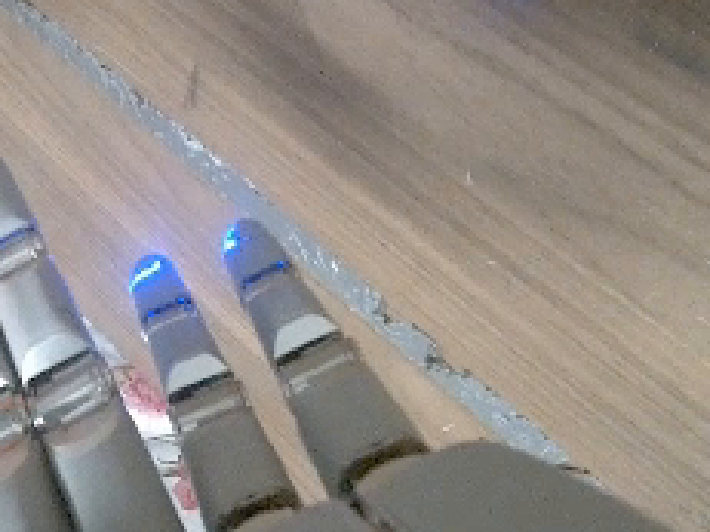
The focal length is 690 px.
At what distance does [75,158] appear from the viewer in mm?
378

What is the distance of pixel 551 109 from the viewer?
0.673 ft

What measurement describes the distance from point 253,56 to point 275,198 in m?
0.056

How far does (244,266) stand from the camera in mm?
164

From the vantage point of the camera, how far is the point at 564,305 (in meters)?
0.238

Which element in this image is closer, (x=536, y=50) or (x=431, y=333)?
(x=536, y=50)

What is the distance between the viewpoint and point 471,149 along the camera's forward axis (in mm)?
225

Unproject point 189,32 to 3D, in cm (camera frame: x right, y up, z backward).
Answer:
(-6.3, 8.0, -26.6)

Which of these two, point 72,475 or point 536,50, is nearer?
point 72,475

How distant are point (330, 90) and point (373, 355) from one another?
110mm

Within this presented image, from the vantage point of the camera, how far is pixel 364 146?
248 millimetres

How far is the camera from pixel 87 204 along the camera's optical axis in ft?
1.327

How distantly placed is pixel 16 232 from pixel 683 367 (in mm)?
184

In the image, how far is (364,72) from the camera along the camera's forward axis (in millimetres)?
231

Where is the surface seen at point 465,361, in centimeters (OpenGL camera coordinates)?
(3.7, -3.4, -27.8)

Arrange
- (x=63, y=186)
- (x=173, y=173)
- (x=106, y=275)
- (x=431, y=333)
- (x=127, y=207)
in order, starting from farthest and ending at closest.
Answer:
1. (x=106, y=275)
2. (x=63, y=186)
3. (x=127, y=207)
4. (x=173, y=173)
5. (x=431, y=333)

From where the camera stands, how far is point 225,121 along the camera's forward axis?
283mm

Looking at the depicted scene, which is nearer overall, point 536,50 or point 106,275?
point 536,50

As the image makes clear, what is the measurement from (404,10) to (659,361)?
115 millimetres

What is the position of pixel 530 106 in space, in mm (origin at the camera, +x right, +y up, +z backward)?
(40, 36, -208)

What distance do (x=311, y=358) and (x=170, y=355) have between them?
3.4 cm

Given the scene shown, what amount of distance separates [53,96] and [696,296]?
29.4 cm

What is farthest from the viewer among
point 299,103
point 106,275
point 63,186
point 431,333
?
point 106,275
